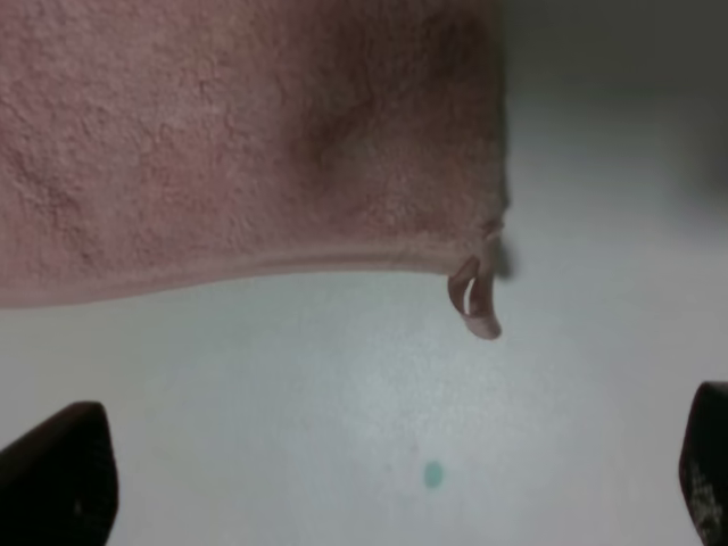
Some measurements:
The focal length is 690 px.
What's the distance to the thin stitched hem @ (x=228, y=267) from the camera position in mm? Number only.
189
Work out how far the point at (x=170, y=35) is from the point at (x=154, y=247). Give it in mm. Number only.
56
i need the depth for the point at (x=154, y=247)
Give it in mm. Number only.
193
